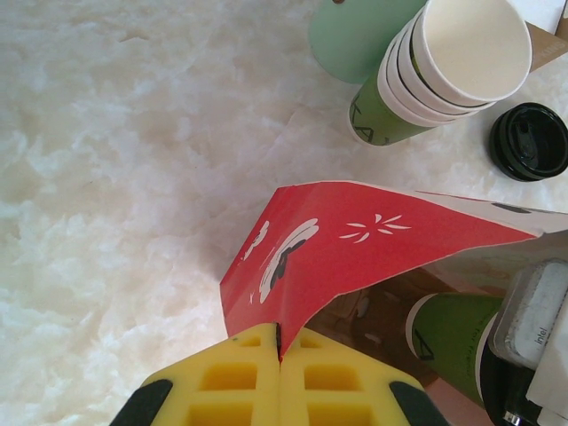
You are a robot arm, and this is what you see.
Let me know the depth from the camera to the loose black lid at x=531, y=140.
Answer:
408 mm.
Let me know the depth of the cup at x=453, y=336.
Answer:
225 mm.
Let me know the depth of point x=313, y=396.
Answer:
60 mm.
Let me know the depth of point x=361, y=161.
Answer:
383 mm.
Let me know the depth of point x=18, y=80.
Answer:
320 mm.
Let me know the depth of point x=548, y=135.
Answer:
404 mm.
